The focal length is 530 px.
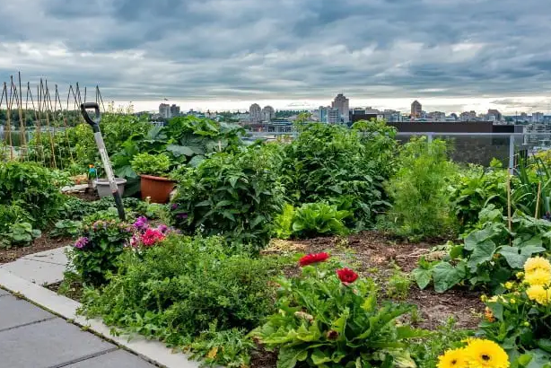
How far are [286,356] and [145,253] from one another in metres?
1.42

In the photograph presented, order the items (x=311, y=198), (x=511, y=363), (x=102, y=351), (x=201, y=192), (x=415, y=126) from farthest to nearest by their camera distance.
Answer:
(x=415, y=126) > (x=311, y=198) > (x=201, y=192) > (x=102, y=351) > (x=511, y=363)

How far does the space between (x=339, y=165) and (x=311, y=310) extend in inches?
149

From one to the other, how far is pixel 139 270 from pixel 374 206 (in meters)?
3.09

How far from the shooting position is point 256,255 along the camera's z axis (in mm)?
4107

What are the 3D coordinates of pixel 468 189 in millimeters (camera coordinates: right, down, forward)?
(1641, 48, 4600)

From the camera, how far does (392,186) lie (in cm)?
503

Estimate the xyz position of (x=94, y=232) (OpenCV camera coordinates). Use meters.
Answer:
(-1.26, 0.34, 3.64)

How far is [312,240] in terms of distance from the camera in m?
4.84

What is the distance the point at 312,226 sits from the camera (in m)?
5.00

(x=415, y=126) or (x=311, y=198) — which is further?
(x=415, y=126)

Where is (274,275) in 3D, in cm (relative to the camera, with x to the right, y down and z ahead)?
(-1, 57, 336)

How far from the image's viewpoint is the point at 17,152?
8198 mm

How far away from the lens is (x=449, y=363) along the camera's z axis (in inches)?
74.8

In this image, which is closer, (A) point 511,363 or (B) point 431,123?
(A) point 511,363

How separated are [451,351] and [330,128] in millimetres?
4924

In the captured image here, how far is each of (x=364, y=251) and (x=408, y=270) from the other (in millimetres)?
625

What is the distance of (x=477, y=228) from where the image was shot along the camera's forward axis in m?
3.95

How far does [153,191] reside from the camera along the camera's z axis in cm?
694

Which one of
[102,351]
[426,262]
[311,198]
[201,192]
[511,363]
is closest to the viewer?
[511,363]

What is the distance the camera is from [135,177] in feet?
23.7

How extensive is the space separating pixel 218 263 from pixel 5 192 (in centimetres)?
339

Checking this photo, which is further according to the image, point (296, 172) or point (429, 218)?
point (296, 172)
